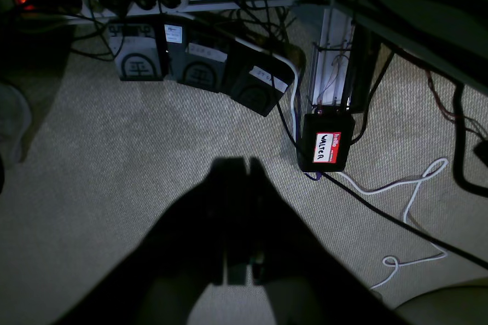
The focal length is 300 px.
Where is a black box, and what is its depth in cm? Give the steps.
Pixel: (325, 143)
Endpoints: (325, 114), (325, 172)
Apparent span = 172 - 114 = 58 px
True span ≈ 11.6 cm
Distance = focal length × true span / apparent span = 300 × 11.6 / 58 = 60.0 cm
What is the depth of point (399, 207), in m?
0.80
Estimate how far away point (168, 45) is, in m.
0.51
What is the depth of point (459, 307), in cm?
91.7
